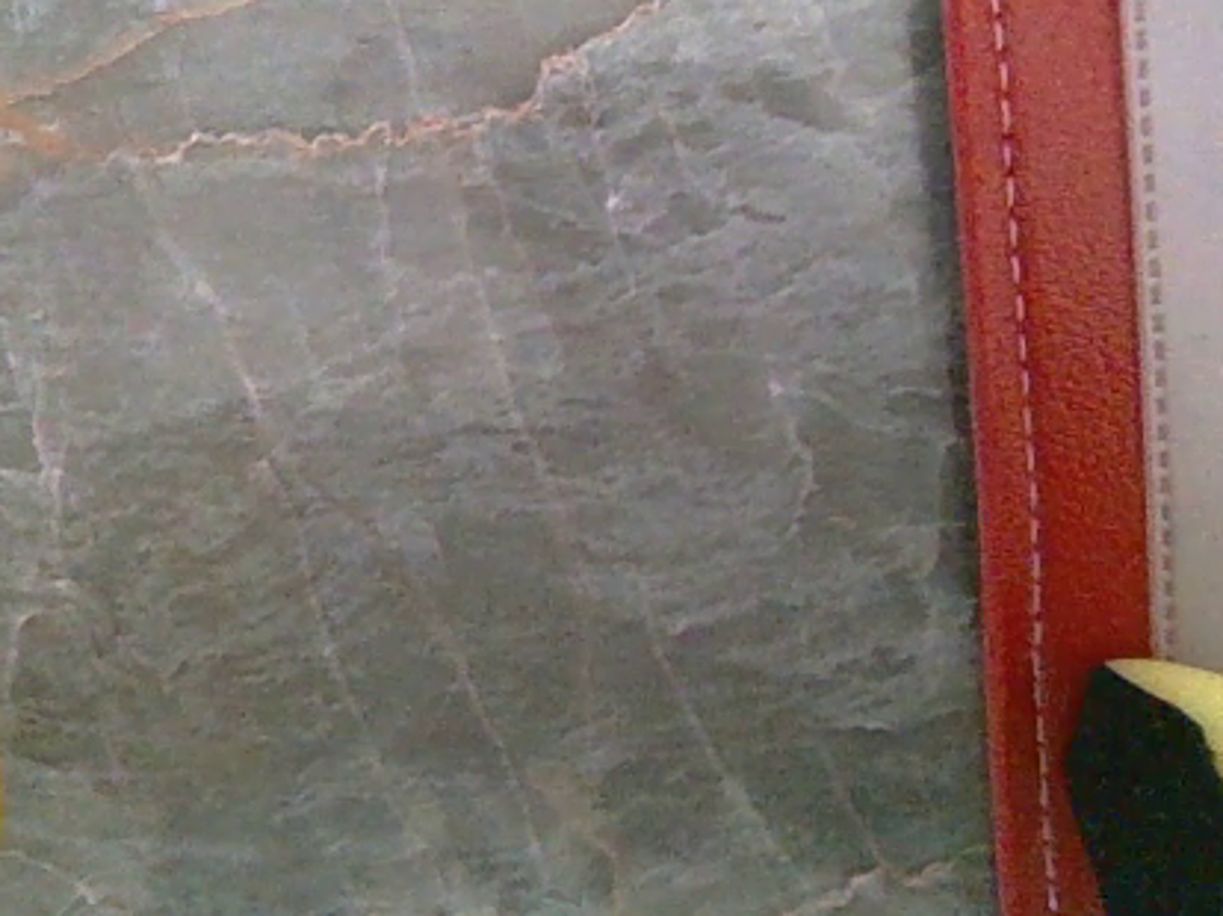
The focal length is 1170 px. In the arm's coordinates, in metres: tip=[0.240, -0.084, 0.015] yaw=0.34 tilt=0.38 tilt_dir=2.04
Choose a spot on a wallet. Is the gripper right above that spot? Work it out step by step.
Wallet: at (1215, 98)
Going straight down, the gripper lands at: (535, 685)
Offset right in the image ≈ 0.055 m
Offset up in the image ≈ 0.048 m
Image right, in the arm's axes = (cos(yaw), sin(yaw)) = (cos(0.34), sin(0.34)) = (0.943, 0.333)
Image up, in the arm's axes = (-sin(yaw), cos(yaw)) = (-0.333, 0.943)
Move = offset right * image right + offset up * image up = 0.055 * (0.943, 0.333) + 0.048 * (-0.333, 0.943) = (0.036, 0.064) m
Target = tip + move = (0.240, -0.084) + (0.036, 0.064) = (0.276, -0.020) m
Length of the move = sqrt(0.036^2 + 0.064^2) = 0.073 m
Lined up (within 0.02 m)? 0.073 >= 0.02, so no
